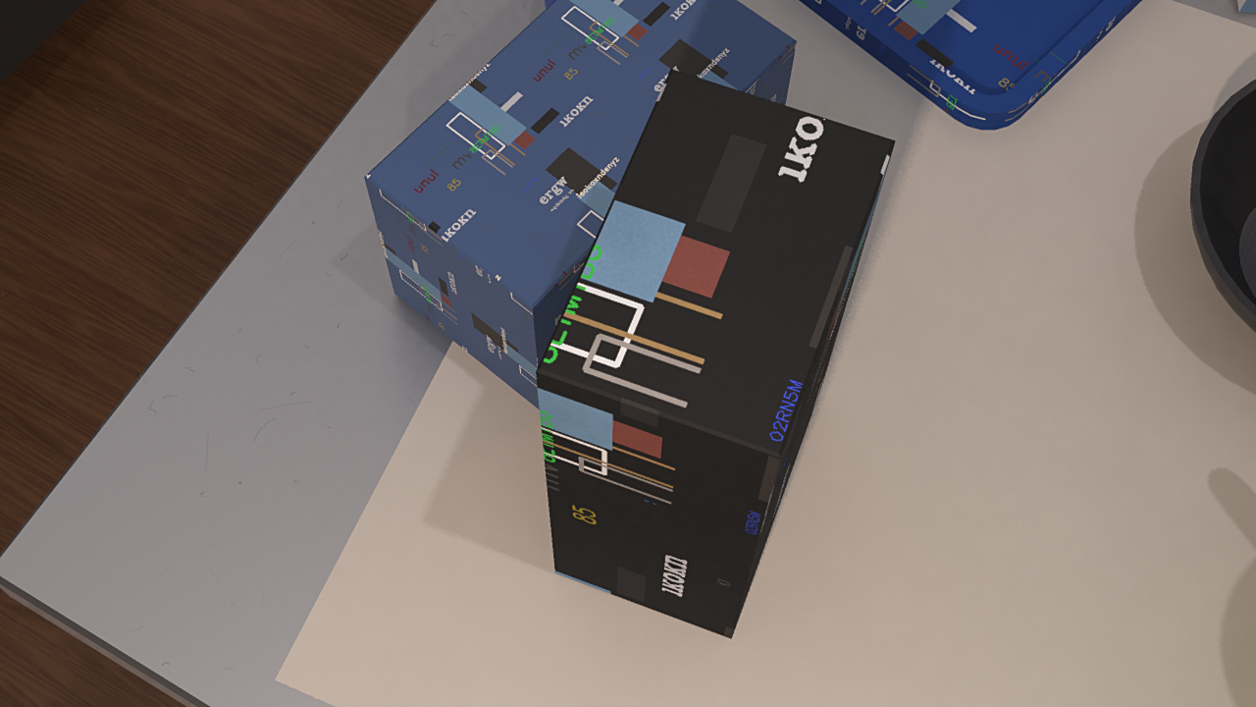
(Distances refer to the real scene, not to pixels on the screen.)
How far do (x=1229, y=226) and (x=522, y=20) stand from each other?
27.1 centimetres

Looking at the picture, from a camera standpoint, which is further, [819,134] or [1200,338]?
[1200,338]

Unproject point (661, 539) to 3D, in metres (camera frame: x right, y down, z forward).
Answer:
(0.009, 0.052, 0.447)

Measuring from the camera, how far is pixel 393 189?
485 millimetres

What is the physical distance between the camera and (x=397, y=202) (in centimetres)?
48.4

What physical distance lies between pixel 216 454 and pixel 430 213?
120 millimetres

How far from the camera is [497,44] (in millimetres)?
605

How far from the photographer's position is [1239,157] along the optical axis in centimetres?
56.7

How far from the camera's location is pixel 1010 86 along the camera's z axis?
1.955 ft

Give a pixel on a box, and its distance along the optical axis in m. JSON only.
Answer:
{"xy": [701, 345], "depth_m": 0.376}

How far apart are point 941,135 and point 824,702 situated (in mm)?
218

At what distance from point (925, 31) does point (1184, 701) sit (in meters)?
0.26

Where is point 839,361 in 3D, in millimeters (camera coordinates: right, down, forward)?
(73, 3, 550)

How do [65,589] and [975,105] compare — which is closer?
[65,589]

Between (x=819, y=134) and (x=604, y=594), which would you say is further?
(x=604, y=594)

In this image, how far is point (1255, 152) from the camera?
57.0 centimetres

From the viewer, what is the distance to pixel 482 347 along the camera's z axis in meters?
0.53

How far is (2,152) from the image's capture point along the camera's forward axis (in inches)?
61.36
